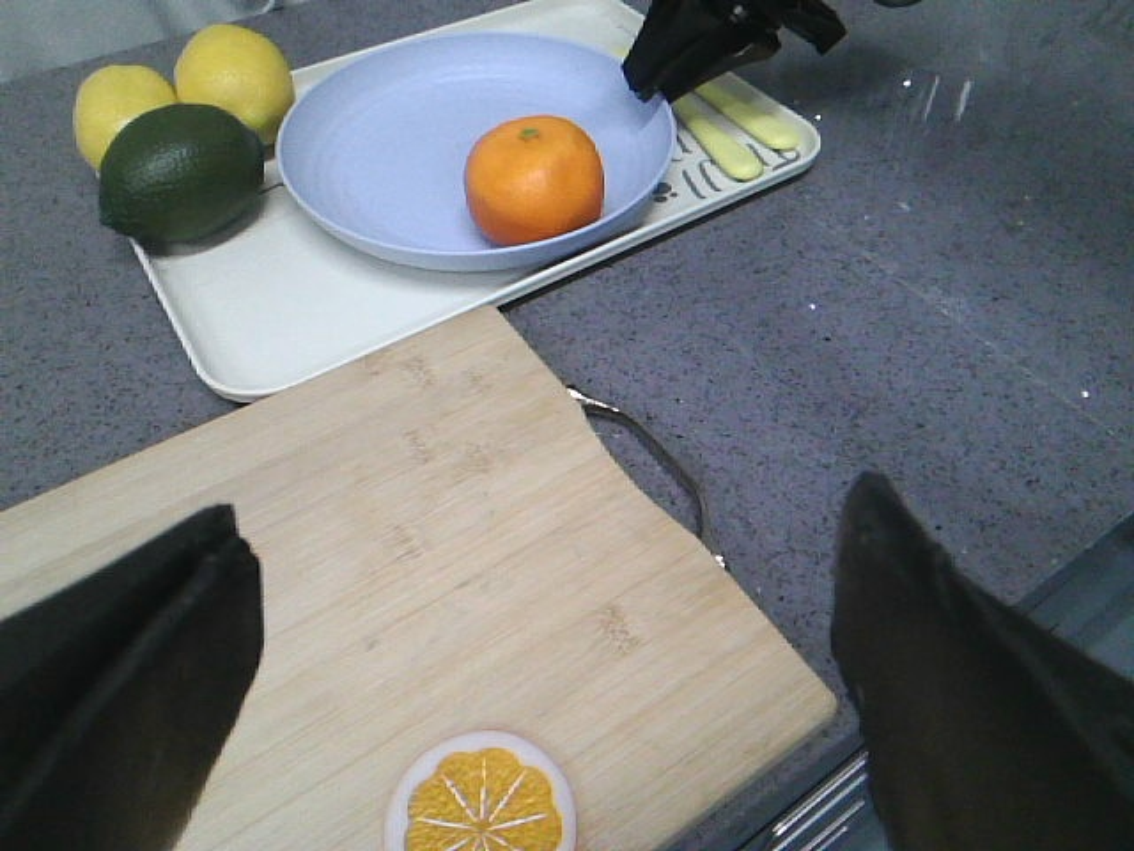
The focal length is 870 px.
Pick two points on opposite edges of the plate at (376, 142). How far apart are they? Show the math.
Physical span ≈ 21.9 cm
Edge pixels: (277, 151), (672, 151)
Apparent span = 672 − 277 = 395 px
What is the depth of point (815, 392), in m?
0.405
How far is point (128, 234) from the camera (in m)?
0.453
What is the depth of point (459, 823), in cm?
26.7
